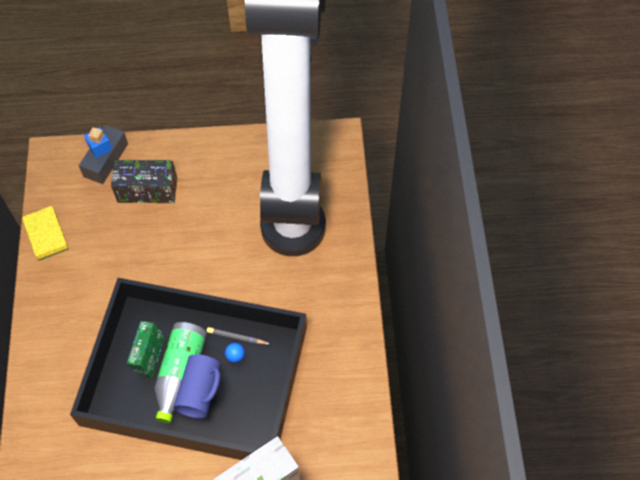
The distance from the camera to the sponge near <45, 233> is 6.8ft.
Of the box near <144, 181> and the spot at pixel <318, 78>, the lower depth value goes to the box near <144, 181>.
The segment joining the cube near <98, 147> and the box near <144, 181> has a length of 0.5ft.
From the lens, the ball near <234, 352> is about 6.3ft away.
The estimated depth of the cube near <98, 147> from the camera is 6.9ft.
